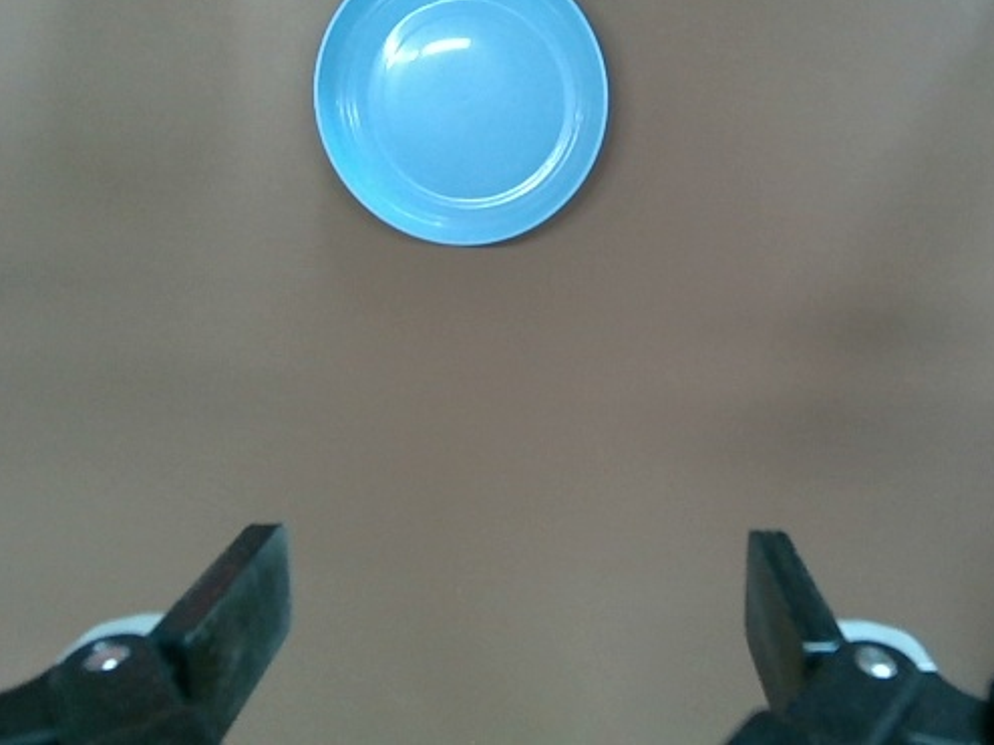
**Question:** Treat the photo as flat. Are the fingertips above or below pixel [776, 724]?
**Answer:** above

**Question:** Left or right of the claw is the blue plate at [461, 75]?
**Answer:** left

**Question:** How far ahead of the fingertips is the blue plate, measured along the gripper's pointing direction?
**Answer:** about 39.5 cm

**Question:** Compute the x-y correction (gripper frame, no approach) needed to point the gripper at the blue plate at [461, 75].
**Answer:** left by 6.5 cm; up by 14.6 cm

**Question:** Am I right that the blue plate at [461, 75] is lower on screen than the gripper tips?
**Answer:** no

